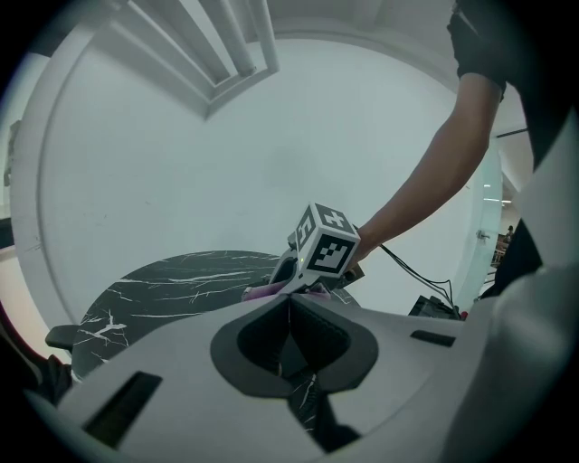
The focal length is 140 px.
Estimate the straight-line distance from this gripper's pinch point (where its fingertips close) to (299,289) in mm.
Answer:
108

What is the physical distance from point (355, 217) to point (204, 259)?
0.854 m

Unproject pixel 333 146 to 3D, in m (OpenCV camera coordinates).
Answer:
(0.267, -0.506, 0.728)

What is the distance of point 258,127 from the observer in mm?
761

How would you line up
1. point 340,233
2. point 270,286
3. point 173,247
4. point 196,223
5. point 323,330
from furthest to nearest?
point 196,223 → point 173,247 → point 270,286 → point 340,233 → point 323,330

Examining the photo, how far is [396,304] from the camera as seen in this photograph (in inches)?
27.78

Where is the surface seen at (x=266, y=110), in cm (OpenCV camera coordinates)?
(-15.2, -79.8, 73.7)

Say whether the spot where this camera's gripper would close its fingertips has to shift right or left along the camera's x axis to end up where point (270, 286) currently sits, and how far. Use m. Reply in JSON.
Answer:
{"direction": "left", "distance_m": 0.045}

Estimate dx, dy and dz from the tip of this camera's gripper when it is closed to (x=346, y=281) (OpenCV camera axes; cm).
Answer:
(9.7, 4.3, 12.2)

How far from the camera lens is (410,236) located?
67.1 centimetres

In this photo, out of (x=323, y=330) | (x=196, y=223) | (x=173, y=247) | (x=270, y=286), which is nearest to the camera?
(x=323, y=330)

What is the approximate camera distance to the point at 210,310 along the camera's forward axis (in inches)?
11.33

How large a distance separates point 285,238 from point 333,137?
0.698 meters

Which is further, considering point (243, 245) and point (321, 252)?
point (243, 245)

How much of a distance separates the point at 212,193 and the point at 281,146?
0.553 meters

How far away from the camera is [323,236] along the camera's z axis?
15.1 centimetres

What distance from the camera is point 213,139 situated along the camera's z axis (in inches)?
31.38

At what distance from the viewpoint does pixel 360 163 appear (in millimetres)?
726

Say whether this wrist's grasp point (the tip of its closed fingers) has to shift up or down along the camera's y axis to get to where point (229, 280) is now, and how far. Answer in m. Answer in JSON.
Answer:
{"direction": "down", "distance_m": 0.123}

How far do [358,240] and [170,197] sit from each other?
0.963m

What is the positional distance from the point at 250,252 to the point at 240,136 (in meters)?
0.763

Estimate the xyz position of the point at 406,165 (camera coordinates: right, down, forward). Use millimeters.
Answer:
(775, -421, 686)

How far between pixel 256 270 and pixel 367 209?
0.727m

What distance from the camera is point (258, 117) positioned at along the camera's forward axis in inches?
29.51

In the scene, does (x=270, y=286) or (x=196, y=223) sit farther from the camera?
(x=196, y=223)

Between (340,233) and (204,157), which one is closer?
(340,233)

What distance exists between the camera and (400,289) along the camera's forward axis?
0.691 m
